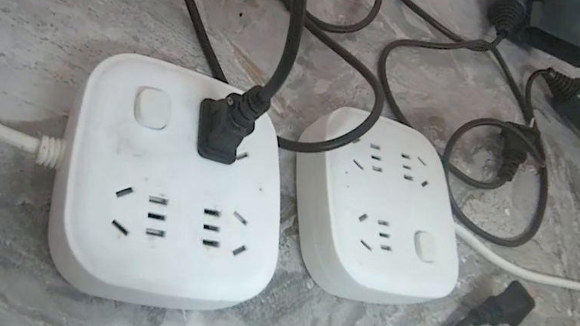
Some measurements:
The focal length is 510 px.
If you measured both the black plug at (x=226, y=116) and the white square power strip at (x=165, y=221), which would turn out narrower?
the black plug
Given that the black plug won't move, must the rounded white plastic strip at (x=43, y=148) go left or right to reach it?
right
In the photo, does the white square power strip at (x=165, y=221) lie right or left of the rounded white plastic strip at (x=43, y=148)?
right
